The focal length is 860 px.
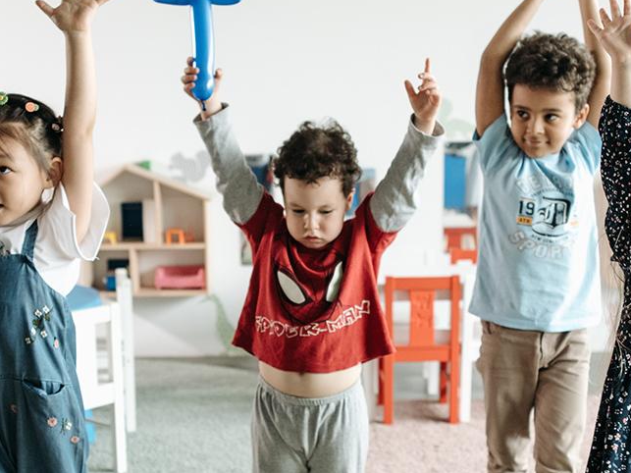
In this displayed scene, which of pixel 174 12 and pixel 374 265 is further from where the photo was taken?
pixel 174 12

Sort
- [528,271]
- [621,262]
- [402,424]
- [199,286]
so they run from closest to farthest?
[621,262], [528,271], [402,424], [199,286]

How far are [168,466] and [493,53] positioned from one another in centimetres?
141

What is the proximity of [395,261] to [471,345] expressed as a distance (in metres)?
0.70

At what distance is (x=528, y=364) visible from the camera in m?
1.68

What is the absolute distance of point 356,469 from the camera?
5.02ft

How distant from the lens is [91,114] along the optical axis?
1354mm

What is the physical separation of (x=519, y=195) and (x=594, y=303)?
0.28 m

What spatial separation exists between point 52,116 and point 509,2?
227 centimetres

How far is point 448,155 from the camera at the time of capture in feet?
11.1

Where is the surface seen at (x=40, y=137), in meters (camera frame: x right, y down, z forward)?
(-0.45, -0.16, 1.36)

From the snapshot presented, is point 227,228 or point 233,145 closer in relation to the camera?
point 233,145

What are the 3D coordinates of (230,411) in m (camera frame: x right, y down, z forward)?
(-0.28, 0.58, 2.83)

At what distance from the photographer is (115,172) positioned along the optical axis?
3322 mm

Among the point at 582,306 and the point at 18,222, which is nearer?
the point at 18,222

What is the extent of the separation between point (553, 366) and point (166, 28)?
2130 mm

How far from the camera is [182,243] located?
10.9ft

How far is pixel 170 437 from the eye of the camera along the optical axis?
2.58 m

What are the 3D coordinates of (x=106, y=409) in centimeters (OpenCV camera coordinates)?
(-69, 57, 280)

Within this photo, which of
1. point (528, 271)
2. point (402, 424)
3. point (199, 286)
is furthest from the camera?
point (199, 286)

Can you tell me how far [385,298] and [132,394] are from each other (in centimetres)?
84

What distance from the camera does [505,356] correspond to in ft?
5.55

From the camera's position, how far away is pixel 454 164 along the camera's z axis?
3.38m
